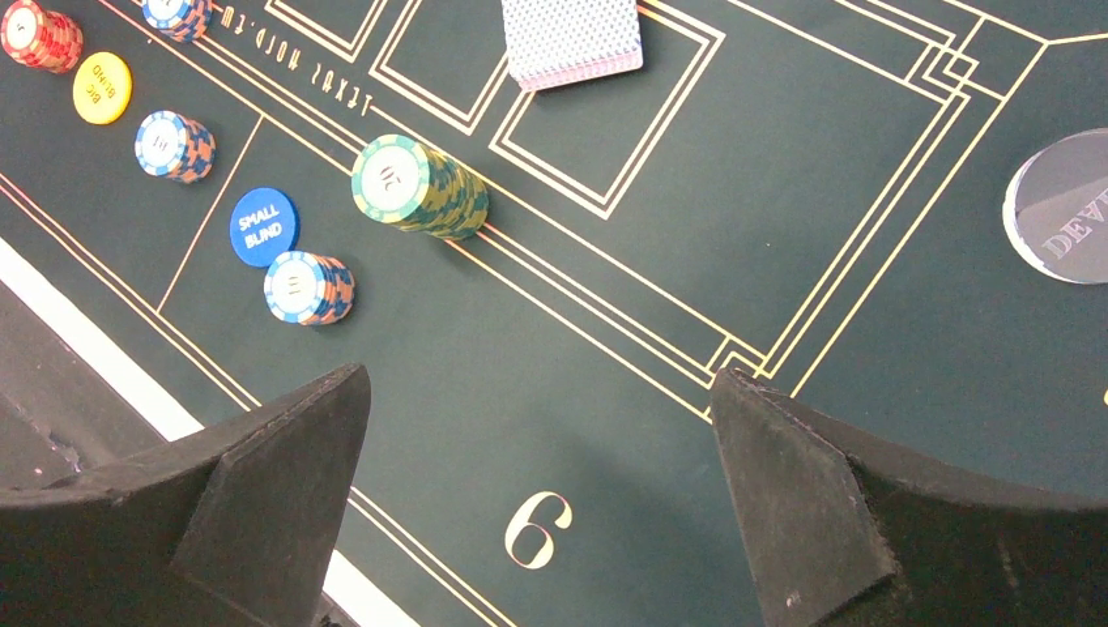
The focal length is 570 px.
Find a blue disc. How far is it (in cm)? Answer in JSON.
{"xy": [263, 216], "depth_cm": 34.5}
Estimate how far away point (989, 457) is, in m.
0.243
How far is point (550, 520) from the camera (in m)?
0.296
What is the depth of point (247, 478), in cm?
9.1
